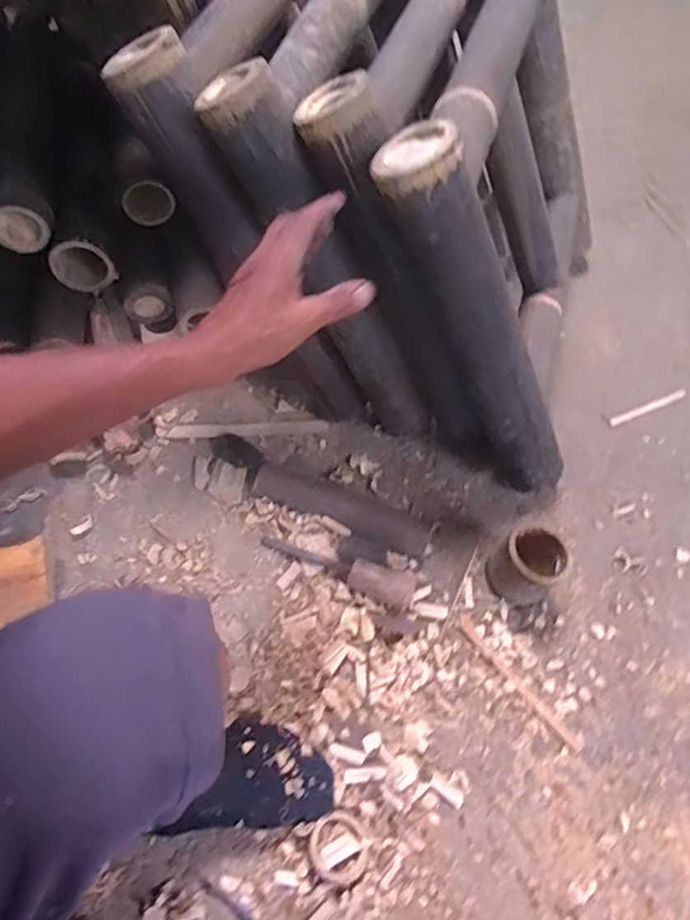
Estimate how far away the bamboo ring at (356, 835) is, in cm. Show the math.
Opposite edges: (339, 809), (339, 889)
True span ≈ 8.3 cm
Span in pixels = 889 − 809 = 80 px
Focal length ≈ 590 px
Depth = focal length × true span / span in pixels = 590 × 8.3 / 80 = 61.2 cm
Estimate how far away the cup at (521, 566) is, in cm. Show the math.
Opposite edges: (555, 533), (499, 598)
True span ≈ 10.8 cm
Span in pixels = √((555 − 499)² + (598 − 533)²) = 86 px
Depth = focal length × true span / span in pixels = 590 × 10.8 / 86 = 74.1 cm
